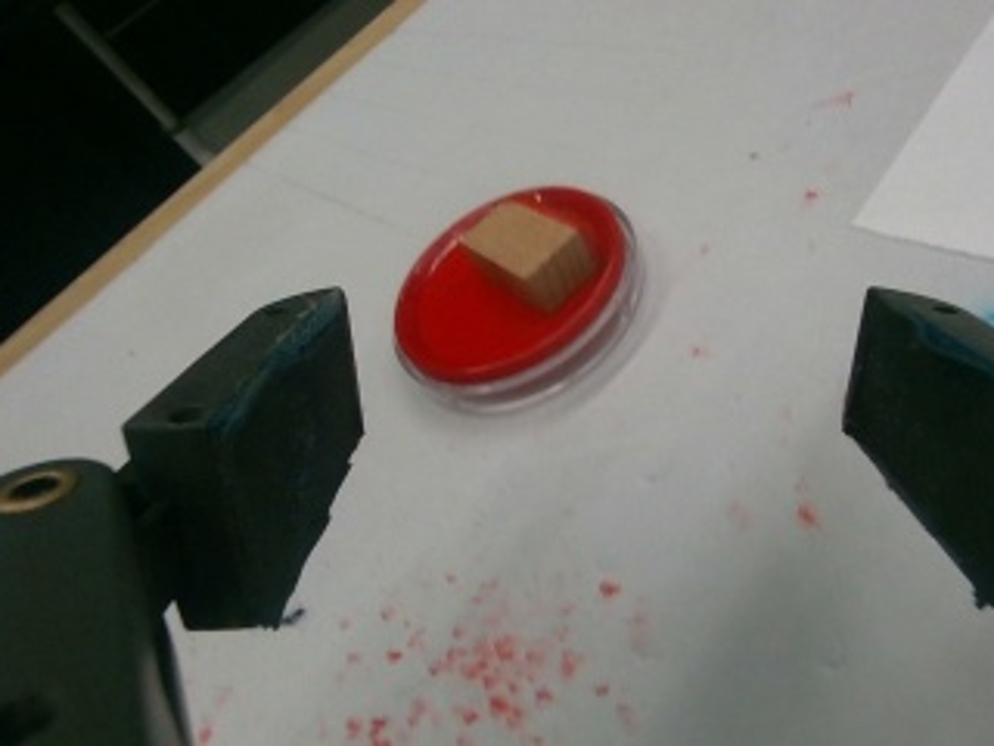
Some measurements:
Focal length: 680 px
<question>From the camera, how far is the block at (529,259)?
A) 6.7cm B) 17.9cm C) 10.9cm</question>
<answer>B</answer>
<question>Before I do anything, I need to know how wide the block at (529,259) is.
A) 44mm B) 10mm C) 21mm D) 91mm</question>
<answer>C</answer>
